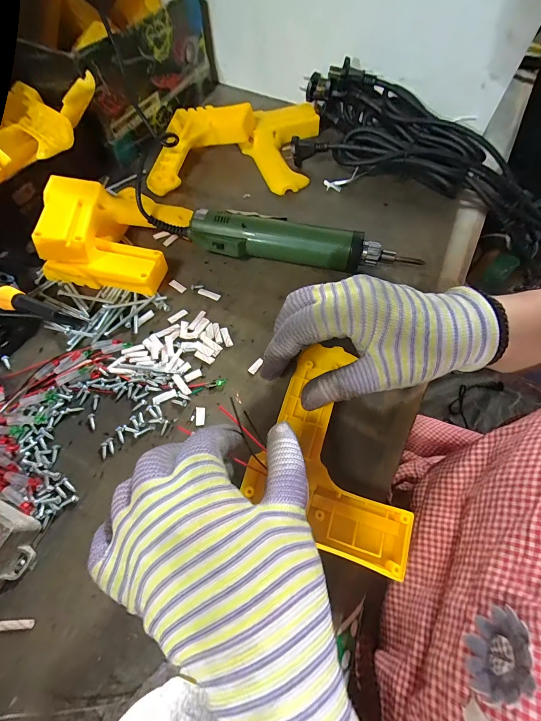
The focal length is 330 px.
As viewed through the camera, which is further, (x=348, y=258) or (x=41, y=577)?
(x=348, y=258)

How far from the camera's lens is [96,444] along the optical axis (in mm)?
277

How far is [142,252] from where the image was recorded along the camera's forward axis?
1.106 ft

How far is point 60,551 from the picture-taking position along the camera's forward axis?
240mm

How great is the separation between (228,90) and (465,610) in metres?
0.70

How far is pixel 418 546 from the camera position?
243 mm

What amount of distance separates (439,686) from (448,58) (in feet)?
2.23

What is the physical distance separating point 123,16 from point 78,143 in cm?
25.4

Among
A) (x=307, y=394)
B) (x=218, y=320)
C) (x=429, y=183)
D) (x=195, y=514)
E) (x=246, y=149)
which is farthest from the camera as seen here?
(x=246, y=149)

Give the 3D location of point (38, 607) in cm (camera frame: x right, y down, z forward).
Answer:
(-15.8, 16.9, 22.4)

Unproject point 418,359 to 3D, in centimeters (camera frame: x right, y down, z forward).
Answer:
(9.3, 0.0, 20.6)

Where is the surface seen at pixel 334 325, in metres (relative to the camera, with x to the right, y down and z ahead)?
(0.040, -0.022, 0.205)

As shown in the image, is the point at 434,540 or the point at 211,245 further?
the point at 211,245

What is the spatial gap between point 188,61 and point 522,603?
25.97 inches

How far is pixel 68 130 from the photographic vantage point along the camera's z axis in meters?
0.34

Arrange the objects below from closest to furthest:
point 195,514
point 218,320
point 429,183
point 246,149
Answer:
point 195,514, point 218,320, point 429,183, point 246,149

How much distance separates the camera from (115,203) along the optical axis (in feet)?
1.19

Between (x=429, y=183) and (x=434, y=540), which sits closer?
(x=434, y=540)

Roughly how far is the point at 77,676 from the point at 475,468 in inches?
11.70

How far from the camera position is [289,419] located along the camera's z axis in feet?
0.84

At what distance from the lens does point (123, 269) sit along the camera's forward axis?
1.060 ft

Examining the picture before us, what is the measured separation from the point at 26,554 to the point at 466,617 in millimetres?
283

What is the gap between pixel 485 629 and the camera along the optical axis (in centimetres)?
15.1
